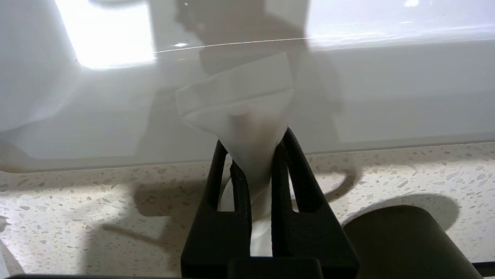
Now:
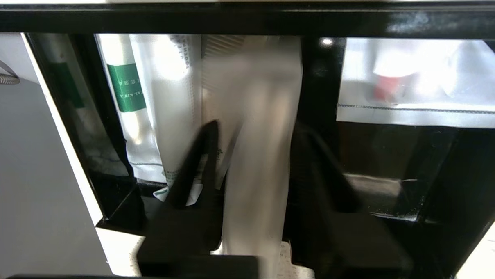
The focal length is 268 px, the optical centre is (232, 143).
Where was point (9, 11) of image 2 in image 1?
out of view
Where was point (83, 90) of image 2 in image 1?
out of view
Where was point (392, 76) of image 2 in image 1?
out of view
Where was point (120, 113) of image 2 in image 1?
out of view
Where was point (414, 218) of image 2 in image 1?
out of view
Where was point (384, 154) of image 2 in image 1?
out of view
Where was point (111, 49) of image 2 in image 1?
out of view
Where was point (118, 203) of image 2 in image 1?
out of view
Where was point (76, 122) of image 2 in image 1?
out of view
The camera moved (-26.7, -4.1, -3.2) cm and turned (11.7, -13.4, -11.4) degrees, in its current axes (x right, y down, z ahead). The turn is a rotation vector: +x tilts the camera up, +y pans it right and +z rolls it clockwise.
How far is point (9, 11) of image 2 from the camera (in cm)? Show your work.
Same point in image 1: out of view, so can't triangulate
Estimated depth ≈ 9.4 cm
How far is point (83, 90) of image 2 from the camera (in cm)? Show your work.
Same point in image 1: out of view, so can't triangulate
Estimated depth ≈ 15.3 cm
